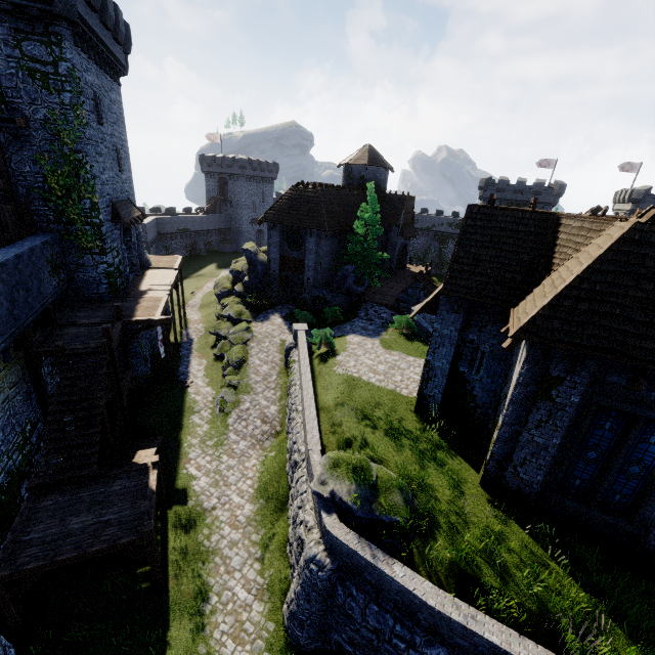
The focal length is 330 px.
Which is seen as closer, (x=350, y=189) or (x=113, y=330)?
(x=113, y=330)

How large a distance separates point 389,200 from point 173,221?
37.1m

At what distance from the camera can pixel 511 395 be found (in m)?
10.1

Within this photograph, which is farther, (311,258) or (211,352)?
(311,258)

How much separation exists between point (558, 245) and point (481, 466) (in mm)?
8343

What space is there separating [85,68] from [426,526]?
26.8 metres

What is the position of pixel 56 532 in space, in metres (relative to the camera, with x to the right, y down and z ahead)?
(-8.56, 6.49, 10.36)

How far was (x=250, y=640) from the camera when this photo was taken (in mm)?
10906

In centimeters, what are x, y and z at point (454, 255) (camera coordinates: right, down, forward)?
(497, -282, 1278)

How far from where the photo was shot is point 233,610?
38.1 ft

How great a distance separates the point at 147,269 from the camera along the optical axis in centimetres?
2791

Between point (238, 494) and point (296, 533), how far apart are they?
5153 mm

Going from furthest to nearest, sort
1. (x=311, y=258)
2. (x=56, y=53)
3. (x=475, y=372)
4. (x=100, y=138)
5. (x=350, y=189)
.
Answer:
(x=350, y=189) → (x=311, y=258) → (x=100, y=138) → (x=56, y=53) → (x=475, y=372)

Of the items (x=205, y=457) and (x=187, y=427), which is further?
(x=187, y=427)

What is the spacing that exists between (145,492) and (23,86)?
19833 millimetres

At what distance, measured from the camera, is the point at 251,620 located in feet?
37.3

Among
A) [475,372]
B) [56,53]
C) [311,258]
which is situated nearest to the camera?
[475,372]

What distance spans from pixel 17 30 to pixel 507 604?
28680 mm

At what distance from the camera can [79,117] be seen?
1694 cm

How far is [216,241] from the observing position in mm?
64375

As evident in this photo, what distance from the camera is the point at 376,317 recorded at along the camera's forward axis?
1040 inches

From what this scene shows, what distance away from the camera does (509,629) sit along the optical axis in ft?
25.7

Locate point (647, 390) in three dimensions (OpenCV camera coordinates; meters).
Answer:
(8.29, 1.63, 8.48)
